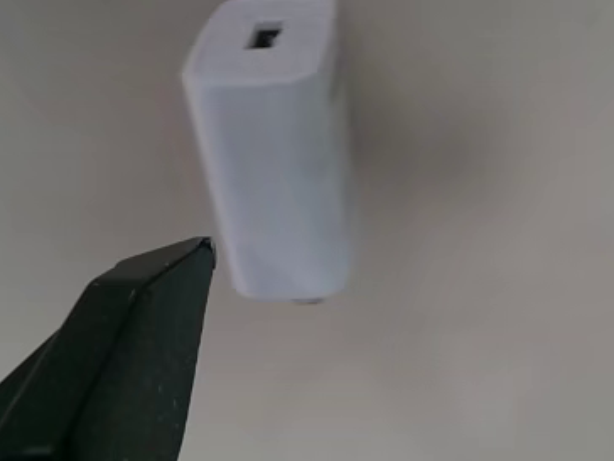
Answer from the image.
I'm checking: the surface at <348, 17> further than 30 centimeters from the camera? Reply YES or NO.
NO
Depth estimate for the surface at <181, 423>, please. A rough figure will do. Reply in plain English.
Estimated at 9 centimeters.
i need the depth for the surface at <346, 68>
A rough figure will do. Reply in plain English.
Looks like 13 centimeters.
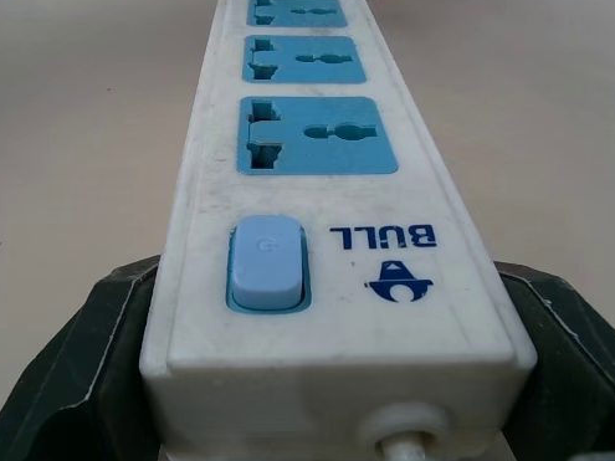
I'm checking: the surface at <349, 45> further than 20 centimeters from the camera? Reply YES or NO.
NO
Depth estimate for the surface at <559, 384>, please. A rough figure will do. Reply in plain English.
Estimated at 7 centimeters.
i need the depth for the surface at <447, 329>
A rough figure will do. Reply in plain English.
Looks like 7 centimeters.
